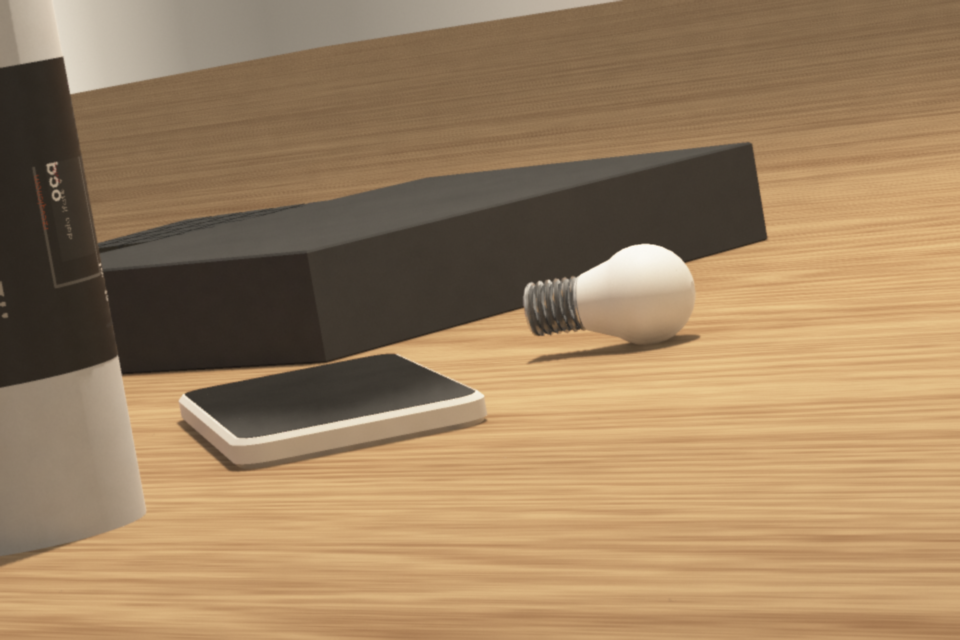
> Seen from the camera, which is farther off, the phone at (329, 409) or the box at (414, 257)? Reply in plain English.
For the phone at (329, 409) versus the box at (414, 257), the deeper object is the box.
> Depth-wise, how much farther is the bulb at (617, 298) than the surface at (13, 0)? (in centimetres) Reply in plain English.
The range offset of the bulb at (617, 298) beyond the surface at (13, 0) is 18.7 centimeters.
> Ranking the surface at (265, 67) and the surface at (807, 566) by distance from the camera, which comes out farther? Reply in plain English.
In terms of distance to the camera, between the surface at (265, 67) and the surface at (807, 566) the larger belongs to the surface at (265, 67).
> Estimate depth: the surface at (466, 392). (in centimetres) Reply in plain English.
The surface at (466, 392) appears at a camera distance of 90.2 centimeters.
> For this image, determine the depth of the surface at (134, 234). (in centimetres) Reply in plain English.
The depth at the surface at (134, 234) is 168.2 centimeters.
